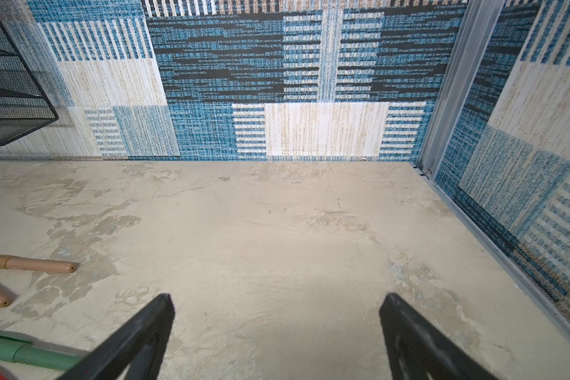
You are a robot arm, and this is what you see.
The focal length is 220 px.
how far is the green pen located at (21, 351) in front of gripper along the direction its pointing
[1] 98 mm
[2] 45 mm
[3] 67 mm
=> [2]
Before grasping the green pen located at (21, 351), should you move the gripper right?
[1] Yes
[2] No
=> [2]
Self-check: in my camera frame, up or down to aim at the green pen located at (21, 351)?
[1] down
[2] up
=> [1]
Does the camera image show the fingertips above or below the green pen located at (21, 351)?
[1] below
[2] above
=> [2]
